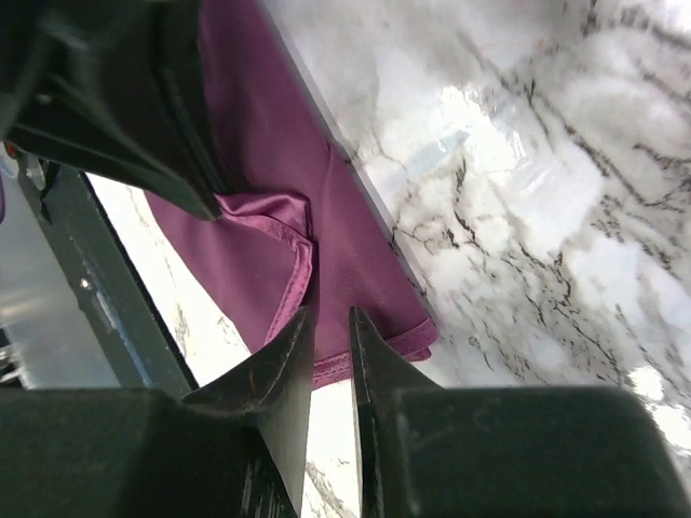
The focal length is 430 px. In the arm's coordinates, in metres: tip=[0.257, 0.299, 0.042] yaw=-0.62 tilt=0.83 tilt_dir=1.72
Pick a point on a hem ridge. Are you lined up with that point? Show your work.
Hem ridge: pixel (301, 269)
Going straight down, the gripper lands at: (357, 302)
Gap right in the image ≈ -0.028 m
Gap up in the image ≈ 0.007 m
Image right, in the arm's axes = (cos(yaw), sin(yaw)) = (cos(-0.62), sin(-0.62)) = (0.814, -0.581)
Image up, in the arm's axes = (-sin(yaw), cos(yaw)) = (0.581, 0.814)
Move = gap right × image right + gap up × image up = -0.028 × (0.814, -0.581) + 0.007 × (0.581, 0.814) = (-0.019, 0.022) m
Goal = tip + move = (0.257, 0.299) + (-0.019, 0.022) = (0.238, 0.321) m
Distance to move = √((-0.019)² + 0.022²) = 0.029 m
Lined up (within 0.02 m)? 0.029 ≥ 0.02, so no
